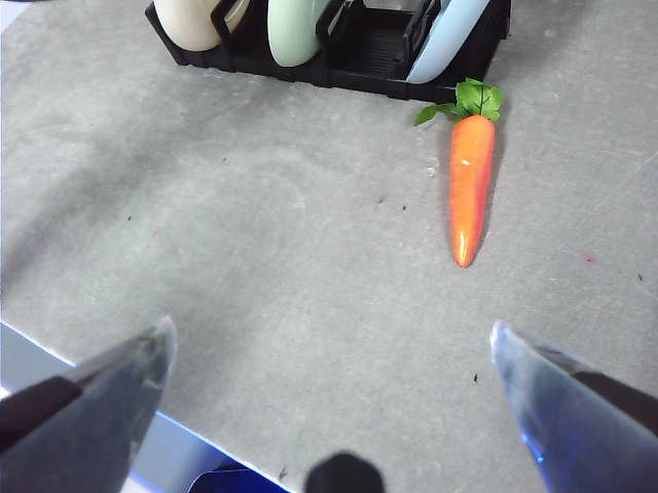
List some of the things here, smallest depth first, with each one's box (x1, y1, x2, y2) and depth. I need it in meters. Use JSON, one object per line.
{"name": "light blue plate", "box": [406, 0, 489, 84], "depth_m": 0.361}
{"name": "light green plate", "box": [267, 0, 329, 67], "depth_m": 0.434}
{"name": "orange carrot", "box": [415, 79, 503, 267], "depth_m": 0.435}
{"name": "black dish rack", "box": [145, 0, 511, 103], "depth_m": 0.535}

